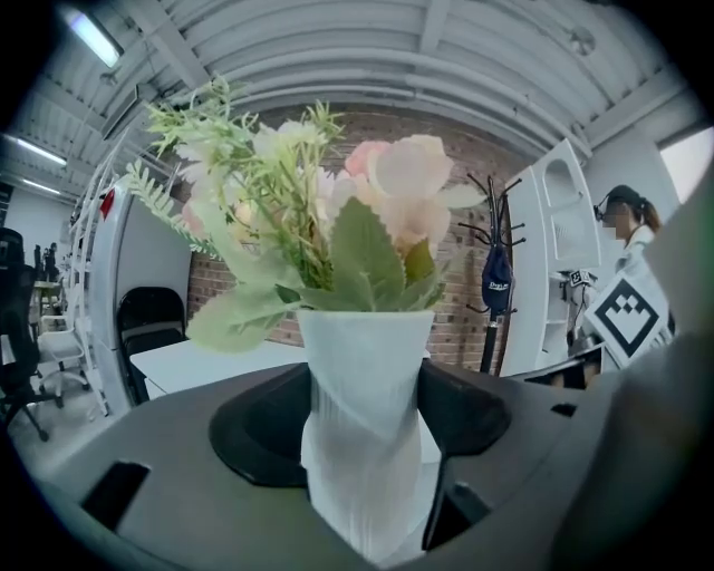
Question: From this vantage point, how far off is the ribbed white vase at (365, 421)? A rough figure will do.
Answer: ~7 cm

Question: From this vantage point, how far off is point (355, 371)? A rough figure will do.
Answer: ~6 cm

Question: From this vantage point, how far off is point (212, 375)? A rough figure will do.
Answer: ~44 cm

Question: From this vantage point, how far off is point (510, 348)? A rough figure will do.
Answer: ~78 cm

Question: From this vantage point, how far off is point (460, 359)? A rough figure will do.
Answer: ~87 cm

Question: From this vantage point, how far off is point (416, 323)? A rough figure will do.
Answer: ~7 cm

